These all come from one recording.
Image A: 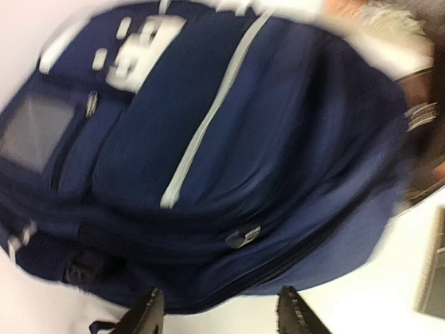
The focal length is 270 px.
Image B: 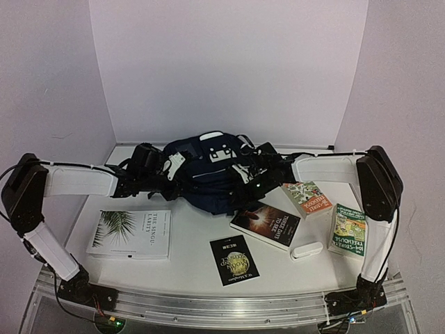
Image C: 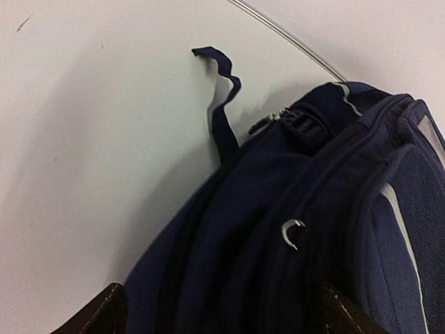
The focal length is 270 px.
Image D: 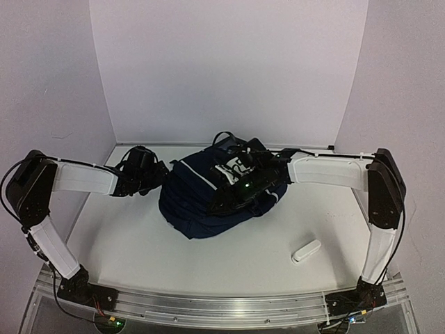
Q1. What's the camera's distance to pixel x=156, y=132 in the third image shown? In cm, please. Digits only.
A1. 22.0

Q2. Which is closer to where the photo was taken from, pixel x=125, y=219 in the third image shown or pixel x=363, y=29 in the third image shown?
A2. pixel x=125, y=219 in the third image shown

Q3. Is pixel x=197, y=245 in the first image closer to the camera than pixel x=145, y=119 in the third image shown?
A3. yes

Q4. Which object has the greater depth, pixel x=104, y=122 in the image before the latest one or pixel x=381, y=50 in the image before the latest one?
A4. pixel x=381, y=50 in the image before the latest one

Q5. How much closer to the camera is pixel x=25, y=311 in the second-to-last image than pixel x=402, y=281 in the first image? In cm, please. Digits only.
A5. 5.7

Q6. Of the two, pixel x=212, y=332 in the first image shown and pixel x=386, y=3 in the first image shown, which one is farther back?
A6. pixel x=212, y=332 in the first image shown

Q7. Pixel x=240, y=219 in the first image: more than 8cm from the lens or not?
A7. yes

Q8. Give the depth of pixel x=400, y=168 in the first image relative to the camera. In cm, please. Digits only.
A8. 15.1

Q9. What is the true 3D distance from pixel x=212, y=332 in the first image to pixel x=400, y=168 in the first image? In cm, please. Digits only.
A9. 18.8

